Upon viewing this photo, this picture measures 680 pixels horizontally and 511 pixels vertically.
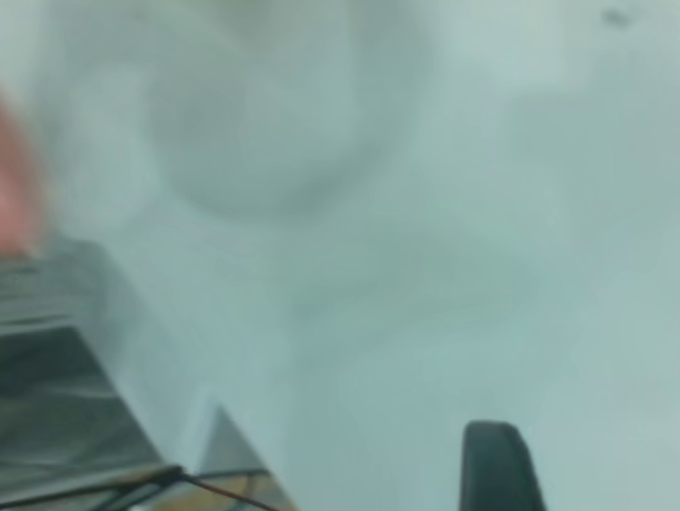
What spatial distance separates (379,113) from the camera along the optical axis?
1.023 ft

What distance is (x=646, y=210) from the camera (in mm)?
236

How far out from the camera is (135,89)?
0.45 metres

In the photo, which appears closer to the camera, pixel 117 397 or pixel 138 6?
pixel 138 6

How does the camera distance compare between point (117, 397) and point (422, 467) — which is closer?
point (422, 467)

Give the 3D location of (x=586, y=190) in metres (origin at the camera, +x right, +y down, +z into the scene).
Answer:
(0.072, -0.019, 0.250)

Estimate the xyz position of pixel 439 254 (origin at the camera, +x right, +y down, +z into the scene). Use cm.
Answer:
(3.4, 0.0, 29.3)

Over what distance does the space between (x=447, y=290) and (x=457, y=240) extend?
18mm

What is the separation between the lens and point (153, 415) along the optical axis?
118.2 centimetres

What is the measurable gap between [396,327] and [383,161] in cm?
6.1

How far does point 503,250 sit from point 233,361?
166mm

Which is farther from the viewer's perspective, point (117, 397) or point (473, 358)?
point (117, 397)

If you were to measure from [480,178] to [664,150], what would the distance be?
6.2cm

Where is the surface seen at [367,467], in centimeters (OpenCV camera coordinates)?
(1.0, 8.2, 32.7)

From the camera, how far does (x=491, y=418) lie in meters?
0.28

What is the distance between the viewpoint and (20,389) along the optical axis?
1313 millimetres

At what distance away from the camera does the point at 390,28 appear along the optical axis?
0.31 meters

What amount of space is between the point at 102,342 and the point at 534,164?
44.29 inches

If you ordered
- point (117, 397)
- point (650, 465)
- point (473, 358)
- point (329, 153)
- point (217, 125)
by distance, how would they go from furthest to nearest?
point (117, 397)
point (217, 125)
point (329, 153)
point (473, 358)
point (650, 465)

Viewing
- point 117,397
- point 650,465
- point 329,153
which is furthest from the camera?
point 117,397

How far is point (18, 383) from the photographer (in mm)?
1315

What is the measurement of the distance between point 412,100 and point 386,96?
0.01m

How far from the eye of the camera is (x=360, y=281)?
32.5 centimetres
